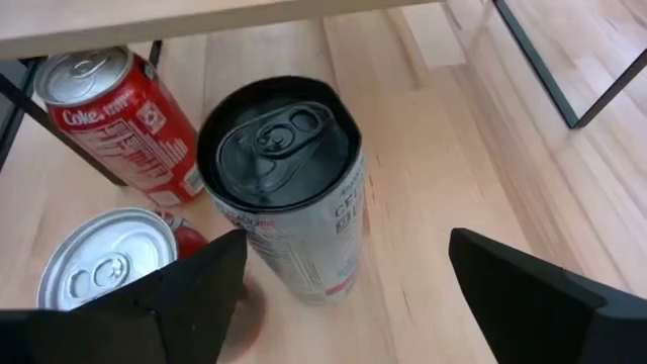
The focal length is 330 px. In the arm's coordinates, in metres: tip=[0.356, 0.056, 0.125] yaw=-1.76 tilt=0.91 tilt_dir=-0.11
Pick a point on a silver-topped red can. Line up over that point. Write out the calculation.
Silver-topped red can: at (101, 273)
Spot straight below the gripper: (354, 311)
Error right in the image ≈ -0.094 m
Error up in the image ≈ -0.007 m, ignoring height (the point only appears above the landing spot because of the viewpoint)
Image right, in the arm's axes = (cos(yaw), sin(yaw)) = (cos(-1.76), sin(-1.76)) = (-0.188, -0.982)
Image up, in the arm's axes = (-sin(yaw), cos(yaw)) = (0.982, -0.188)
Move = error right · image right + error up · image up = -0.094 · (-0.188, -0.982) + (-0.007) · (0.982, -0.188) = (0.011, 0.094) m
New position = tip + move = (0.356, 0.056) + (0.011, 0.094) = (0.367, 0.150) m
Distance to move = √(0.011² + 0.094²) = 0.095 m
Lined up before the move (within 0.02 m)? 0.095 ≥ 0.02, so no
